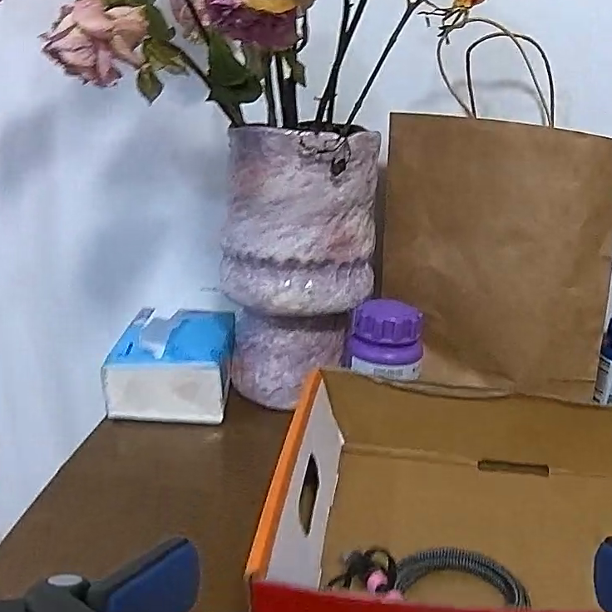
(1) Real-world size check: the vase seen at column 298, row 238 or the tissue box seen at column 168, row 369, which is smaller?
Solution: The tissue box.
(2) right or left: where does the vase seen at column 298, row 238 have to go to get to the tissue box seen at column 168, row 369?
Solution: Left.
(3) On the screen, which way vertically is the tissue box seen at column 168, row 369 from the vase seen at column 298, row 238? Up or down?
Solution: Down.
